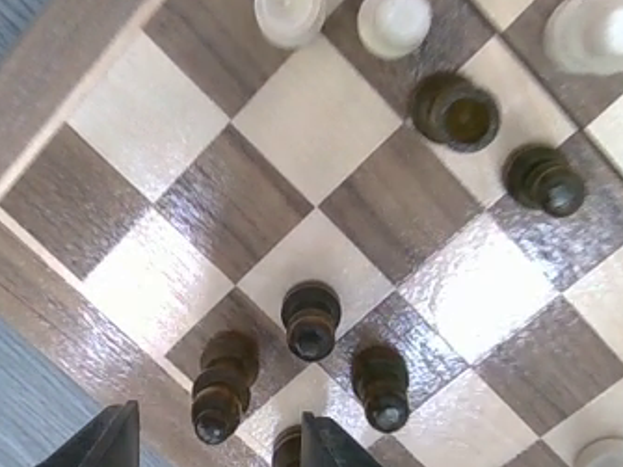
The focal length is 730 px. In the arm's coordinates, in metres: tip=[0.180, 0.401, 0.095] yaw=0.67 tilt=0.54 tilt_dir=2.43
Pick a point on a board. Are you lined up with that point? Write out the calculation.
Board: pixel (155, 168)
Going straight down, the gripper lands at: (231, 378)
Gap right in the image ≈ -0.023 m
Gap up in the image ≈ 0.046 m
Image right, in the arm's axes = (cos(yaw), sin(yaw)) = (cos(0.67), sin(0.67)) = (0.784, 0.621)
Image up, in the arm's axes = (-sin(yaw), cos(yaw)) = (-0.621, 0.784)
Move = gap right * image right + gap up * image up = -0.023 * (0.784, 0.621) + 0.046 * (-0.621, 0.784) = (-0.047, 0.022) m
Target = tip + move = (0.180, 0.401) + (-0.047, 0.022) = (0.133, 0.423) m
Length of the move = sqrt((-0.047)^2 + 0.022^2) = 0.052 m
Lined up (within 0.02 m)? 0.052 >= 0.02, so no
